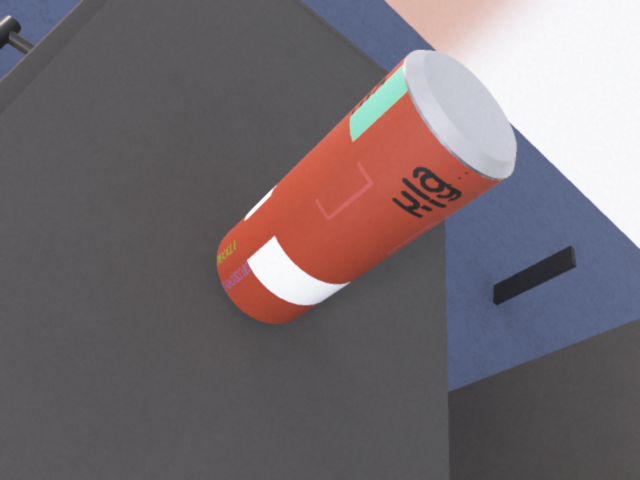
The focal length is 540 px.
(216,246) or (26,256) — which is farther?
(216,246)

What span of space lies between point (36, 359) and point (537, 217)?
4.52 m

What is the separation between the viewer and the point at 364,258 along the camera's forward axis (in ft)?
0.67

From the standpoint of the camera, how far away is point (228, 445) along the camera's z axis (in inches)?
8.37

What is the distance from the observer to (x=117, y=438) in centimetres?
18.9

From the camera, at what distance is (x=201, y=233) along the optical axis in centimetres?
25.6

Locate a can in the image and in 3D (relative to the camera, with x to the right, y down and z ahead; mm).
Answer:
[369, 188], at (17, -17, 180)

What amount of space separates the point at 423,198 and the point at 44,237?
14.5cm

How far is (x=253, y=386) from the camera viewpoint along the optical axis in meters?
0.23

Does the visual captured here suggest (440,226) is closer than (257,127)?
No

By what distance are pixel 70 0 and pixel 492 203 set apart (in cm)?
294.5

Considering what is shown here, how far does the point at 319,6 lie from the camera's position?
3763 mm

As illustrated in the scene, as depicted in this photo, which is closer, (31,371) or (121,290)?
(31,371)

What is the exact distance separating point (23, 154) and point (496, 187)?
4173 mm

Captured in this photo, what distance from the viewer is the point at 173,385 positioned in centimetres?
21.1

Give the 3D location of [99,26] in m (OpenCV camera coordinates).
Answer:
(-0.116, -0.112, 0.281)

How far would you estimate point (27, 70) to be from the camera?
25.1 centimetres

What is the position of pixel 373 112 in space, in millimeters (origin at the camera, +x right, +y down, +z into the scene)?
(18, -42, 176)
